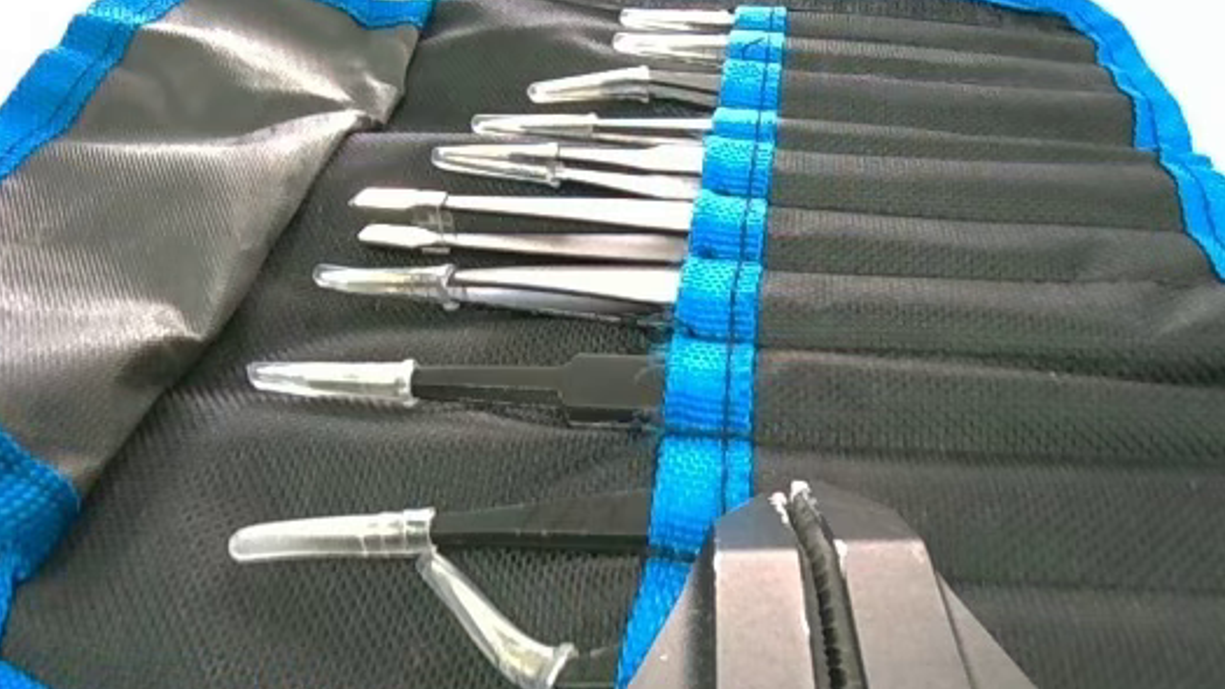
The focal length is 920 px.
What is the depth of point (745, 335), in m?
0.138
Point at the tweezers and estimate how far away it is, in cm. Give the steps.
Pixel: (596, 388)
Edges: (257, 388), (663, 388)
Size in pixels = 663 - 257 = 406 px
Actual size: about 6.2 cm
Distance = focal length * actual size / size in pixels = 920 * 6.2 / 406 = 14.0 cm
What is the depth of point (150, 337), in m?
0.135
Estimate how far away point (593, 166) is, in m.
0.178
